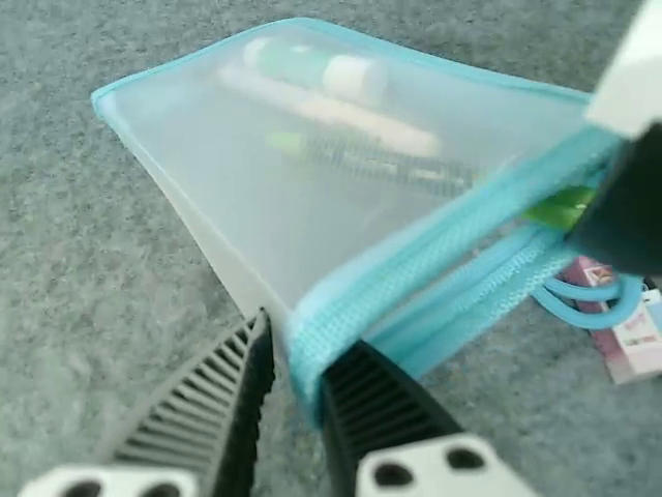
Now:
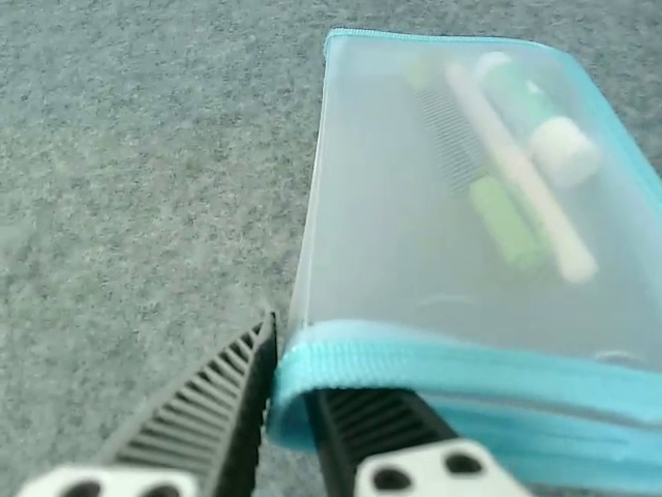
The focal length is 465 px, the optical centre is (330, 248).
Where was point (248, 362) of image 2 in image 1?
on the gripper
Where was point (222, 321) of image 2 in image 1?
[34, 389]
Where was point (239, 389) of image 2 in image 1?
on the gripper
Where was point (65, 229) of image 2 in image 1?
out of view
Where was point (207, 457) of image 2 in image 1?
on the gripper
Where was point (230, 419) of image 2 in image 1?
on the gripper
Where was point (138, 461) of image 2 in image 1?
on the gripper
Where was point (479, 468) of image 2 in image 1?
on the gripper
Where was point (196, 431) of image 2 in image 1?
on the gripper
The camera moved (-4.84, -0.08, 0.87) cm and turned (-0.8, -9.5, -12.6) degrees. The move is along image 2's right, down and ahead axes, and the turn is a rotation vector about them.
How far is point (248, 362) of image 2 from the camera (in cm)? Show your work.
In image 1: it moves with the camera, so can't triangulate
Estimated depth ≈ 10.5 cm
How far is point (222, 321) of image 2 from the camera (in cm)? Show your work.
In image 1: (34, 389)
Lens distortion: small
With the camera's turn undone = (34, 389) rotated by (0.8, 9.5, 12.6) degrees = (113, 316)
Disparity in x = 113 − 222 = -109 px
Pixels from centre = 113 − 330 = -217 px
Depth = (focal length × move right − pixels from centre × move ahead) ÷ disparity = (465 × (-4.84) − (-217) × 0.87) ÷ (-109) = (-2250.6 − (-188.79)) ÷ (-109) = -2061.81 ÷ (-109) = 18.9 cm
